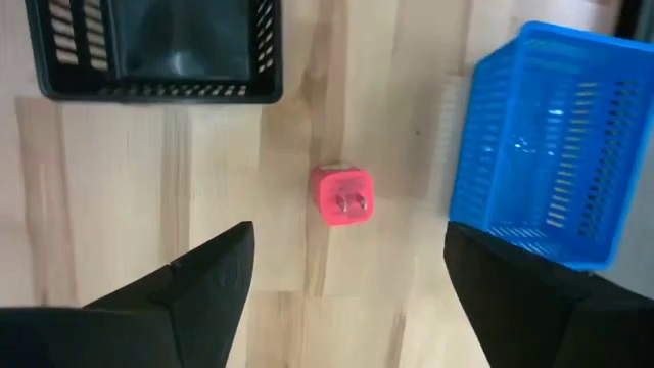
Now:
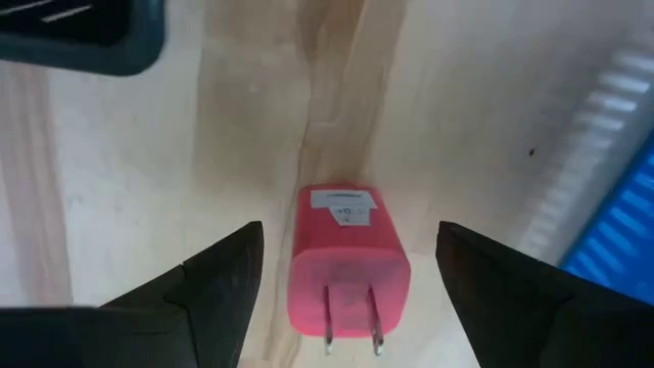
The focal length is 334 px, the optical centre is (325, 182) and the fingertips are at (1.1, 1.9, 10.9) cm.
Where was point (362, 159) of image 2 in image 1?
[340, 147]
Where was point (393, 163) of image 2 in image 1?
[355, 146]
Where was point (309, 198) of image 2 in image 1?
[320, 166]
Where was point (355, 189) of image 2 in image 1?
[339, 163]
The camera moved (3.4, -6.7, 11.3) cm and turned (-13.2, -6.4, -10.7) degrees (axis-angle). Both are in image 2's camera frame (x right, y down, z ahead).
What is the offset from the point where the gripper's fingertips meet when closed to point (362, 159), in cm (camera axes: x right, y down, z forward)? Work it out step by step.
Match in image 1: (340, 147)
Lens distortion: small
With the camera's turn undone = (340, 147) rotated by (13.2, 6.4, 10.7) degrees = (394, 73)
Disparity in y = 73 - 159 = -86 px
Pixels from centre = 73 - 182 = -109 px
Depth = (focal length * move down - pixels from centre * move ahead) / disparity = (334 * (-6.7) - (-109) * 11.3) / (-86) = (-2237.8 - (-1231.7)) / (-86) = -1006.1 / (-86) = 11.7 cm
Right of the camera = (x - centre x) * depth / focal length = (362 - 325) * 11.7 / 334 = 1.3 cm
Down from the camera = (y - centre y) * depth / focal length = (159 - 182) * 11.7 / 334 = -0.8 cm
Offset = (right, down, depth) - fingertips = (1.3, -0.8, 11.7) - (1.1, 1.9, 10.9) = (0.2, -2.7, 0.8) cm
Between the fingers? no
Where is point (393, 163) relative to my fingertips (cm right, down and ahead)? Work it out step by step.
Match in image 1: (355, 146)
Lens distortion: small
With the camera's turn undone = (355, 146) rotated by (13.2, 6.4, 10.7) degrees = (410, 74)
Disparity in y = 74 - 163 = -89 px
Pixels from centre = 74 - 182 = -108 px
Depth = (focal length * move down - pixels from centre * move ahead) / disparity = (334 * (-6.7) - (-108) * 11.3) / (-89) = (-2237.8 - (-1220.4)) / (-89) = -1017.4 / (-89) = 11.4 cm
Right of the camera = (x - centre x) * depth / focal length = (393 - 325) * 11.4 / 334 = 2.3 cm
Down from the camera = (y - centre y) * depth / focal length = (163 - 182) * 11.4 / 334 = -0.6 cm
Offset = (right, down, depth) - fingertips = (2.3, -0.6, 11.4) - (1.1, 1.9, 10.9) = (1.2, -2.5, 0.5) cm
Between the fingers? no
